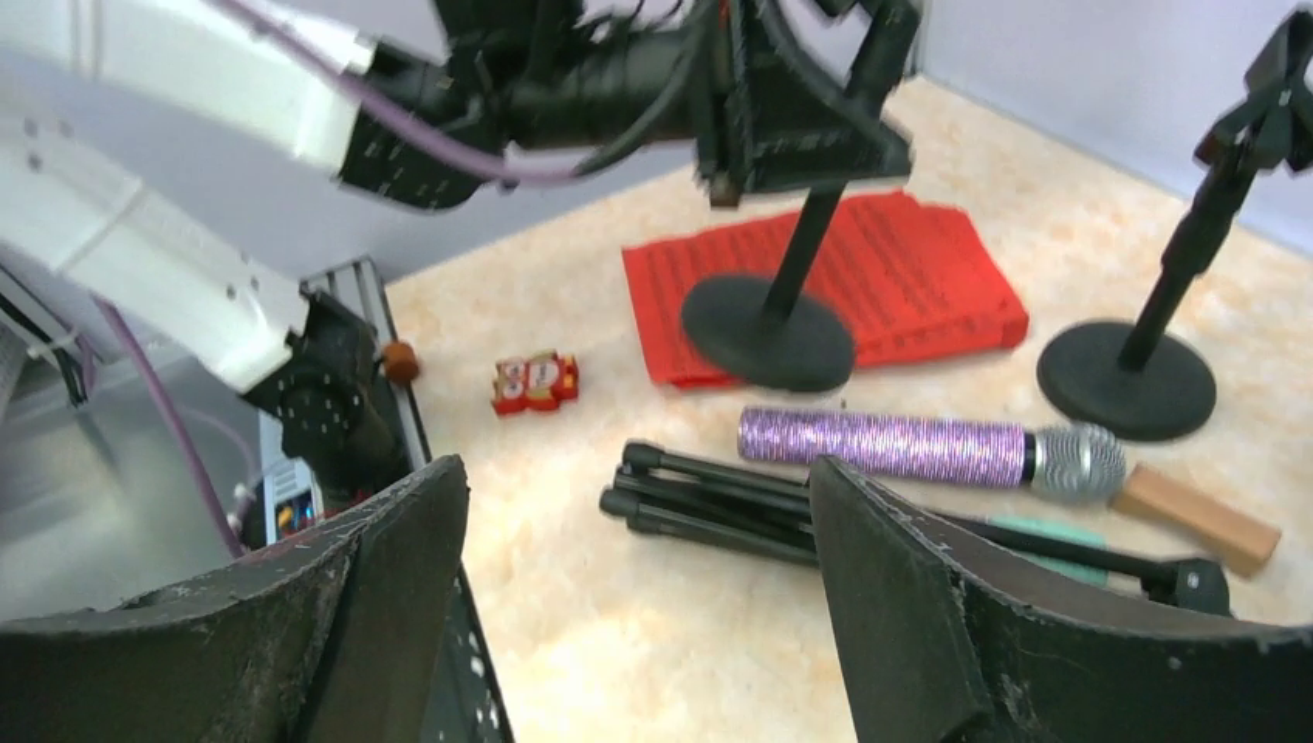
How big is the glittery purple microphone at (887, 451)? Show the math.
True size ≈ 23.4 cm
Edge pixels: (739, 442), (1124, 466)
Size in pixels = √((1124 - 739)² + (466 - 442)²) = 386 px
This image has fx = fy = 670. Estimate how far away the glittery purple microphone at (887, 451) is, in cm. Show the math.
Distance = focal length · true size / size in pixels = 670 · 23.4 / 386 = 40.6 cm
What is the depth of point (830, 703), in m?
0.37
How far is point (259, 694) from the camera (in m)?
0.07
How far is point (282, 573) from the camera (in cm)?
8.2
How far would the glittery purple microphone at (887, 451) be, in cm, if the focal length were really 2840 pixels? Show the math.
Distance = focal length · true size / size in pixels = 2840 · 23.4 / 386 = 172.2 cm
